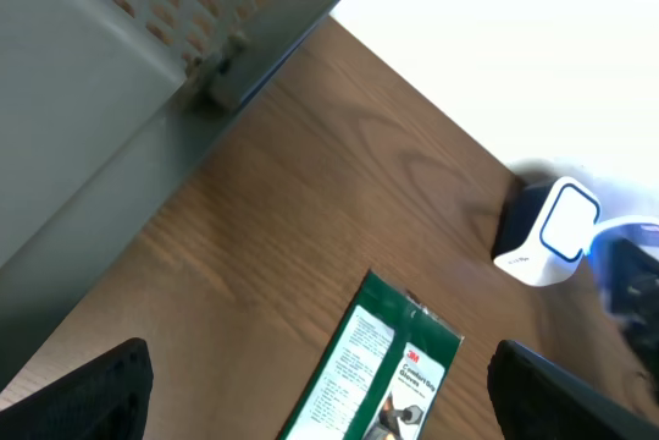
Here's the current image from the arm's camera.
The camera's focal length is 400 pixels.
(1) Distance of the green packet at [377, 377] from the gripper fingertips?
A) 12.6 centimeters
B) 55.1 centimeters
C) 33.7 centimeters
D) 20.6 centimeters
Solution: C
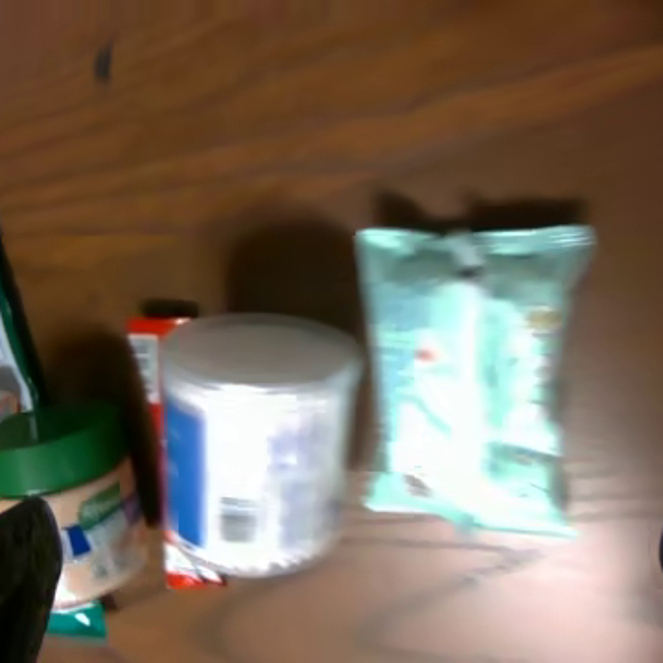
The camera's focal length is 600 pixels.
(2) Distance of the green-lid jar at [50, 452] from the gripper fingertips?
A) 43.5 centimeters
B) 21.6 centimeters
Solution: B
